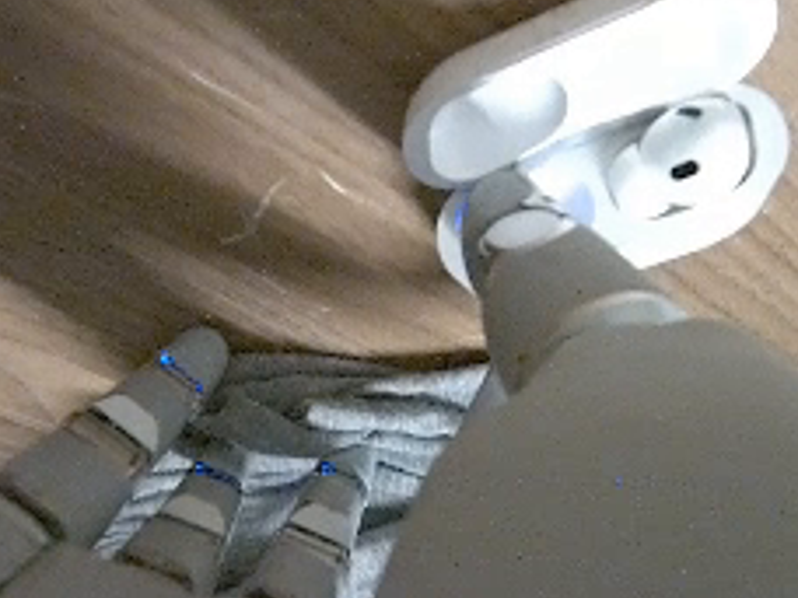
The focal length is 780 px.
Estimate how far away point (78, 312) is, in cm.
17.1
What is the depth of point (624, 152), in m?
0.133
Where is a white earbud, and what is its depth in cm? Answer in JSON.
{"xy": [691, 155], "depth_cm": 13.3}
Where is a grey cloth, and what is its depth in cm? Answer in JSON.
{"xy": [302, 407], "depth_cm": 18.3}
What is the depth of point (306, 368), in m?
0.182
